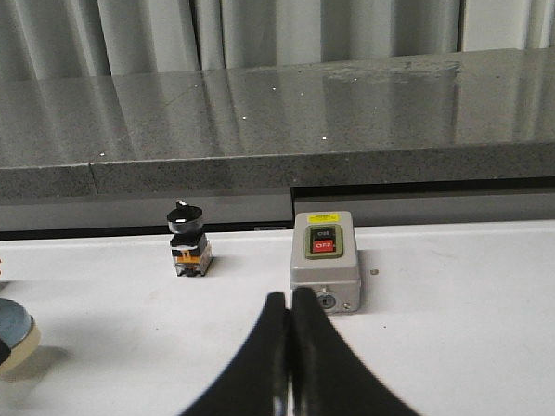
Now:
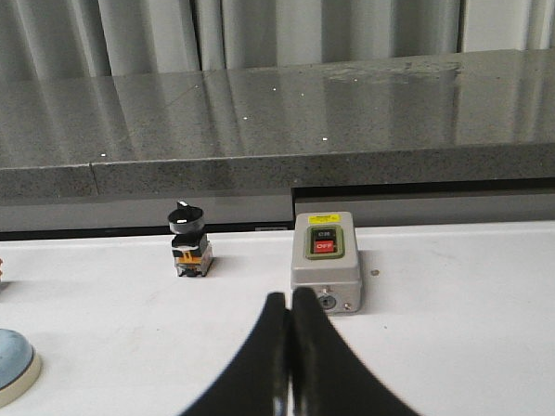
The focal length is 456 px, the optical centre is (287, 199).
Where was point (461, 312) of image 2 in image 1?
[461, 311]
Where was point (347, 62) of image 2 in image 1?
[347, 62]
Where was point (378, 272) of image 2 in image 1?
[377, 272]
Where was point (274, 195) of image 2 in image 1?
[273, 194]
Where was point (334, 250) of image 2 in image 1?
[333, 249]
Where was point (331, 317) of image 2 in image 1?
[331, 316]
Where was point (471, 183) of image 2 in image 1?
[470, 182]
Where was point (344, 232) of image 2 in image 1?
[344, 232]
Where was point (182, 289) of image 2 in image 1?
[181, 288]
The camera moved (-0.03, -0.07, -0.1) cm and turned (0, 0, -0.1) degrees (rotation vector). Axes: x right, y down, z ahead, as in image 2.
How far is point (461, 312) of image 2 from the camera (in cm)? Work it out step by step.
Match in image 1: (461, 311)
Lens distortion: small
Without the rotation = (461, 311) rotated by (0, 0, 0.1) degrees = (461, 311)
Shift in y = 311 - 312 = -1 px, too small to triangulate
Depth ~ 38.3 cm
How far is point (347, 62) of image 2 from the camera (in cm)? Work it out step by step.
Match in image 1: (347, 62)
Lens distortion: small
Without the rotation = (347, 62) rotated by (0, 0, 0.1) degrees = (347, 62)
Shift in x = 347 - 347 = 0 px, too small to triangulate
Depth ~ 103.8 cm
